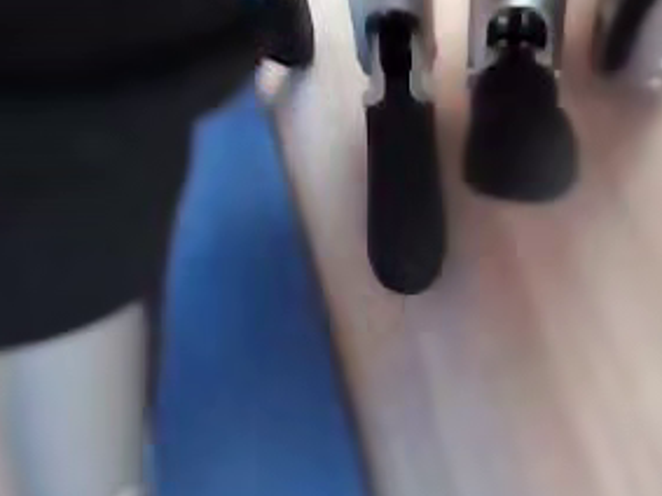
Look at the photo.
Pixel 111,387 or pixel 635,401, farther from camera?
Answer: Pixel 635,401
How much distance separates the camera from pixel 635,445? Round it.
Answer: 16cm
Tell me the distance from the viewpoint to pixel 80,87. Round it.
Answer: 6cm
